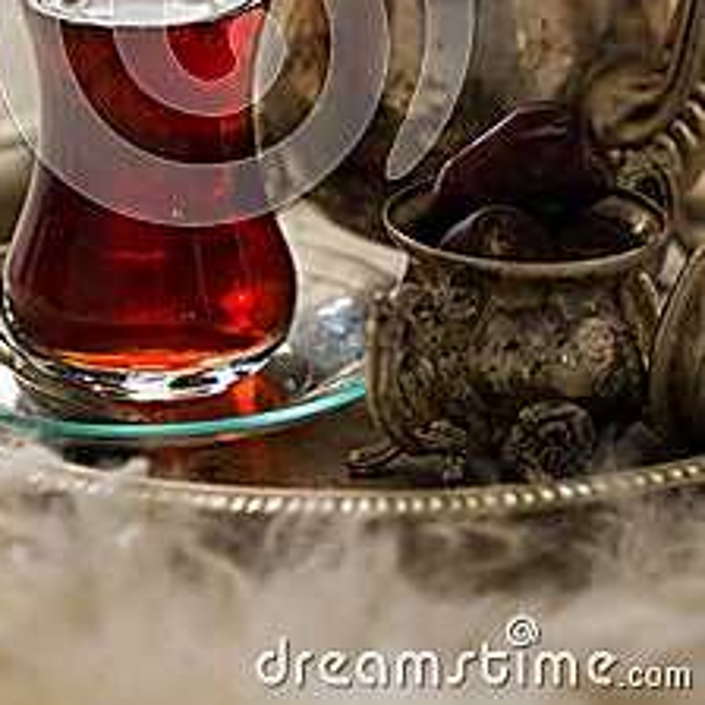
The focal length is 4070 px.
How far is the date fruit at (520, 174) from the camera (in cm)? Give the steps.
Edges: (432, 195), (611, 169)
Physical span ≈ 3.3 cm
Span in the image = √((611 − 432)² + (195 − 169)²) = 181 px
Depth = focal length × physical span / span in the image = 4070 × 3.3 / 181 = 74.2 cm
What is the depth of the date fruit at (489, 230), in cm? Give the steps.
Edges: (440, 240), (552, 251)
Physical span ≈ 2.0 cm
Span in the image = √((552 − 440)² + (251 − 240)²) = 113 px
Depth = focal length × physical span / span in the image = 4070 × 2.0 / 113 = 72.0 cm
